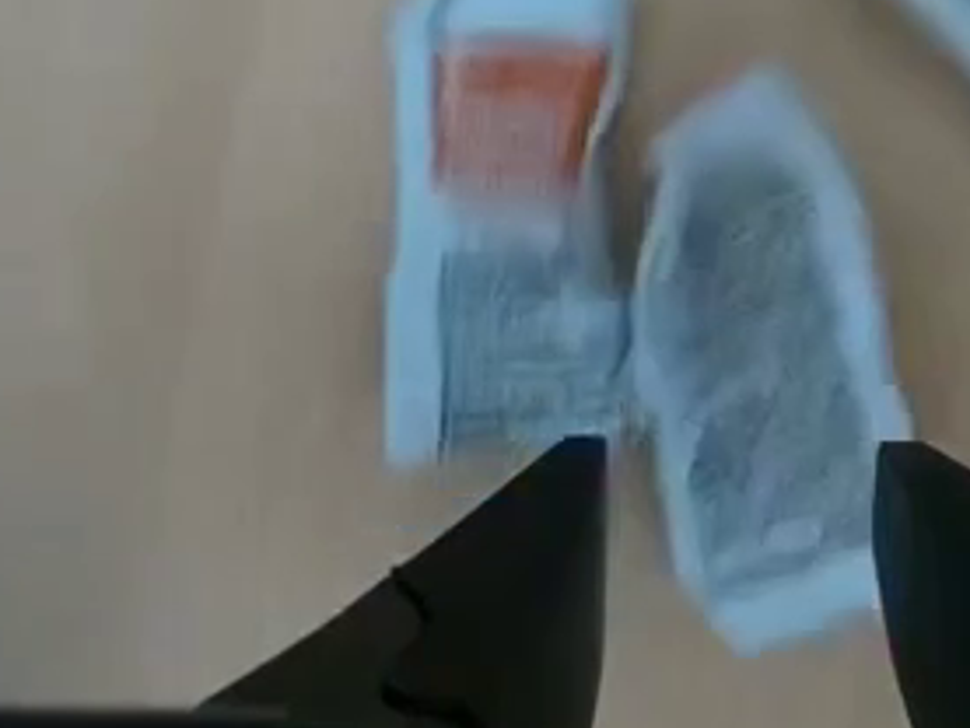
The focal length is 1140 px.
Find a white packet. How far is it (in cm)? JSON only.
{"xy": [758, 316], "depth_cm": 11.9}
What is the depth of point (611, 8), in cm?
11.9
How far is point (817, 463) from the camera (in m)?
0.120
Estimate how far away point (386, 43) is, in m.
0.121
